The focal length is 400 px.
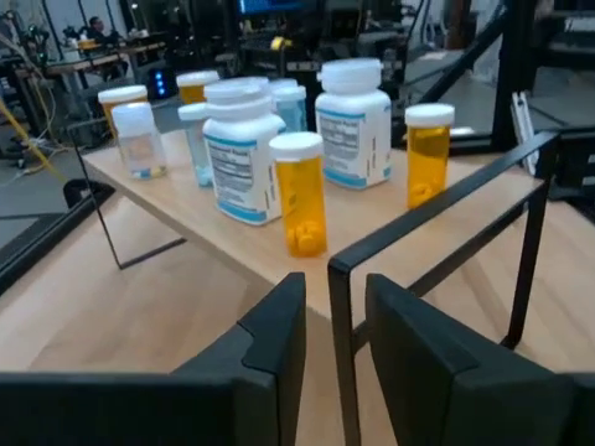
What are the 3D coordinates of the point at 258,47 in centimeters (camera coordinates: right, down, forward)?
(-7.7, -34.4, 78.9)

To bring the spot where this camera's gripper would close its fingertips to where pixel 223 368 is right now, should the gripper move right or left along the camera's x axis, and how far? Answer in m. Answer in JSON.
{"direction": "left", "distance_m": 0.022}

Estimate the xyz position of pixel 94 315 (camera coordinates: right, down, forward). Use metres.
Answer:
(-0.220, 0.100, 0.432)

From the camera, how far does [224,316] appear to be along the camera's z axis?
0.409 metres

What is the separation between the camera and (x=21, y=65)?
3.960 m

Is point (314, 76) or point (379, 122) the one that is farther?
point (314, 76)

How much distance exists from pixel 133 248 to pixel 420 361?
54.2cm

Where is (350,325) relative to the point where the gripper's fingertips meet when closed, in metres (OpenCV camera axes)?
(0.010, 0.021, 0.051)

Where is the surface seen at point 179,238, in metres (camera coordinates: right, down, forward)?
(-0.165, 0.022, 0.560)

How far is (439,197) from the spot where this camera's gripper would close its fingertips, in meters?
0.109

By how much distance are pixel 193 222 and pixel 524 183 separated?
0.230 metres

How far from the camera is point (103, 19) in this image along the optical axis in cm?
454.2

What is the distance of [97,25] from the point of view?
4.519m

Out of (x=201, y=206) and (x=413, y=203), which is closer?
(x=413, y=203)

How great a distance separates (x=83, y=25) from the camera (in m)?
4.438

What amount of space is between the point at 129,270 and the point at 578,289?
50.2cm

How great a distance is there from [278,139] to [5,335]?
0.396 meters

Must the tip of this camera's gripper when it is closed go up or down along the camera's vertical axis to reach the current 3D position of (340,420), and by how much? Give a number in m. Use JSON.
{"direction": "down", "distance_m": 0.125}

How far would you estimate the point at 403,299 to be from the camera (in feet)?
0.293

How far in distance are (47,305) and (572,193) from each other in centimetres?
69.1

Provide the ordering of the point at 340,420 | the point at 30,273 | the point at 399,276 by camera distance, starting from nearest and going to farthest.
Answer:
1. the point at 399,276
2. the point at 340,420
3. the point at 30,273

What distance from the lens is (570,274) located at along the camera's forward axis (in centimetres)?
41.0

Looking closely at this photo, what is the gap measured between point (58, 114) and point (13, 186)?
1322mm

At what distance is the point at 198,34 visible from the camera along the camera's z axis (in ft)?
15.792

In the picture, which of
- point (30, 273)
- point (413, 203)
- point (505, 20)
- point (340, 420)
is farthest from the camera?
point (505, 20)

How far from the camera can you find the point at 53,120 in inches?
177.40
